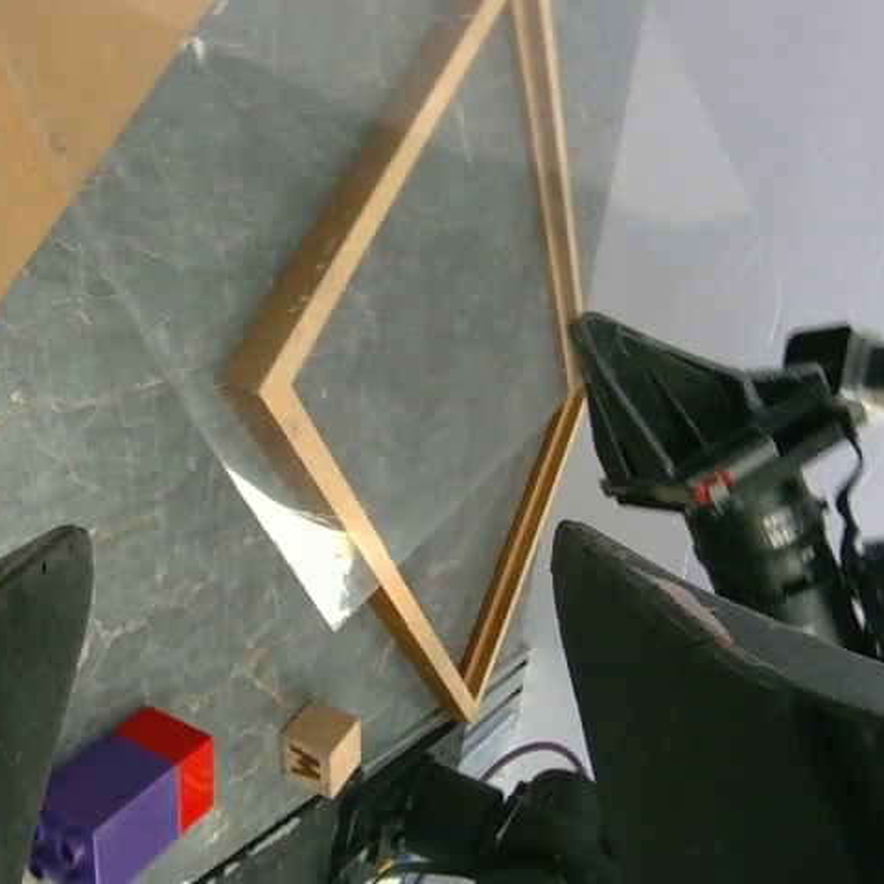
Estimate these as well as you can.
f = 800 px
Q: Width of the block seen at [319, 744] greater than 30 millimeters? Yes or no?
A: yes
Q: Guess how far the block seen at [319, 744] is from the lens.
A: Roughly 390 millimeters.
